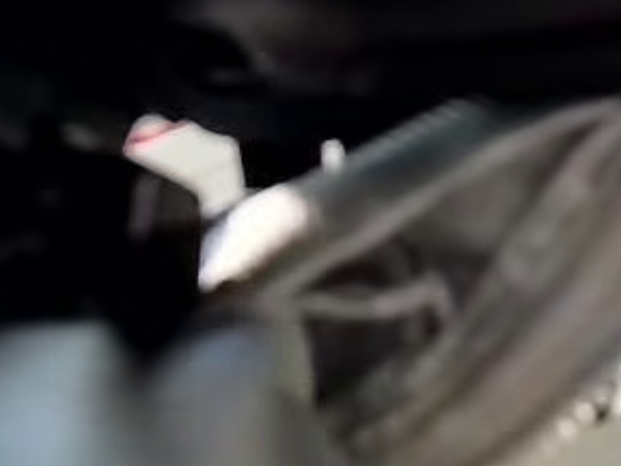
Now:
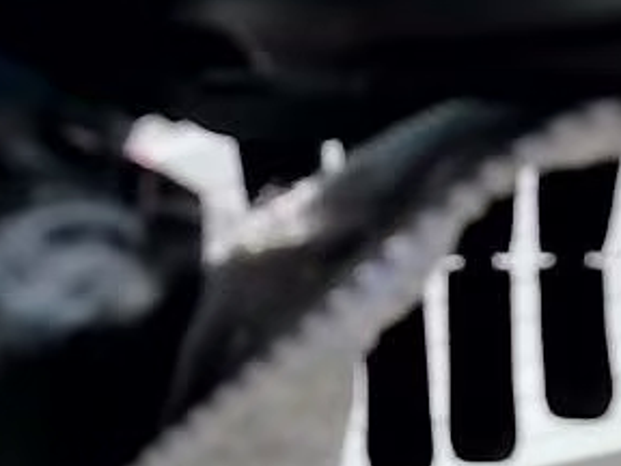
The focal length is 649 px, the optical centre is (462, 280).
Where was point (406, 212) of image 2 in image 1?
moved
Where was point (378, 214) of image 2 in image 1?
moved
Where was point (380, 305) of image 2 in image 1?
moved
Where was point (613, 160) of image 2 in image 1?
on the gripper
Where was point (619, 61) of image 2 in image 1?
on the gripper
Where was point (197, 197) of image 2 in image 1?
on the gripper
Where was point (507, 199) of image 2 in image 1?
on the gripper
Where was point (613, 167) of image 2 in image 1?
on the gripper
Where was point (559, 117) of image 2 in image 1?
on the gripper
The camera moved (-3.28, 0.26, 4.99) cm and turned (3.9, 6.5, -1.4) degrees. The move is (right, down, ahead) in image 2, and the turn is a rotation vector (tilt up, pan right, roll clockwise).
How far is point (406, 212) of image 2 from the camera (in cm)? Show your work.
Same point in image 1: it moved, so can't triangulate
Estimated depth ~ 6.1 cm
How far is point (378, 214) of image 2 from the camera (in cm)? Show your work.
Same point in image 1: it moved, so can't triangulate
Estimated depth ~ 6.2 cm
